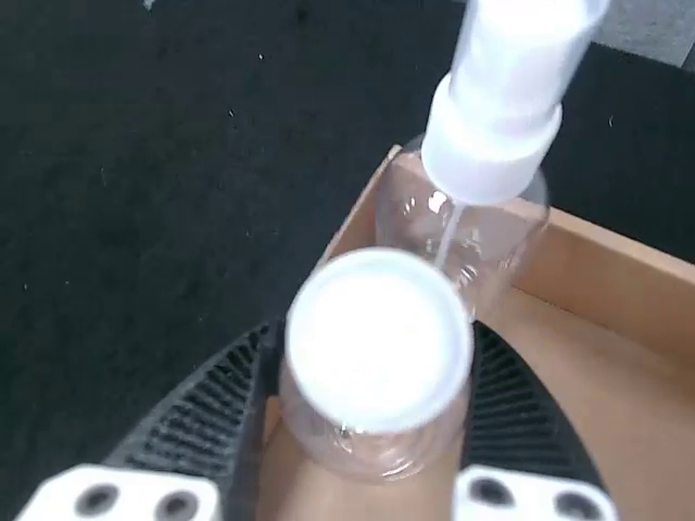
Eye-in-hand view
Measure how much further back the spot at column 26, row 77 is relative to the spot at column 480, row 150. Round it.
Around 0.18 m.
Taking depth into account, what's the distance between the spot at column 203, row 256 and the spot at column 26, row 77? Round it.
Around 0.16 m.
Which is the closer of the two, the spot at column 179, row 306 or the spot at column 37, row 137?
The spot at column 179, row 306.
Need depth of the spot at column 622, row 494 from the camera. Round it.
Around 0.17 m.
